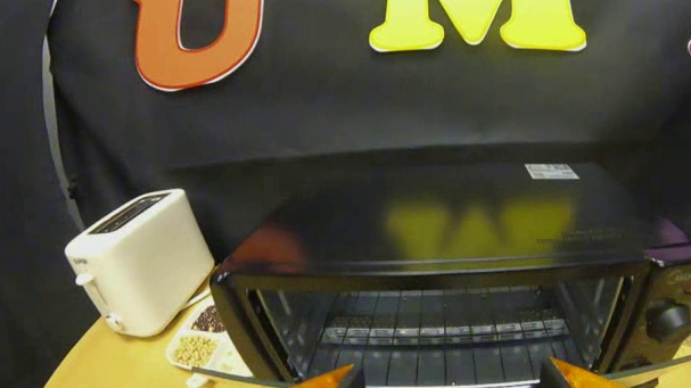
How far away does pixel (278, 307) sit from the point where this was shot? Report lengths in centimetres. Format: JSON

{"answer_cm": 25.3}

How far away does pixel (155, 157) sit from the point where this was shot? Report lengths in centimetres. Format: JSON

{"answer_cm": 60.8}

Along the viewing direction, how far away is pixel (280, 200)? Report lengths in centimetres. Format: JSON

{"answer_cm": 58.6}

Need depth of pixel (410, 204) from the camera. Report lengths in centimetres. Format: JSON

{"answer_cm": 27.2}

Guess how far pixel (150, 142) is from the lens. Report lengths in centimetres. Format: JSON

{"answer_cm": 60.0}

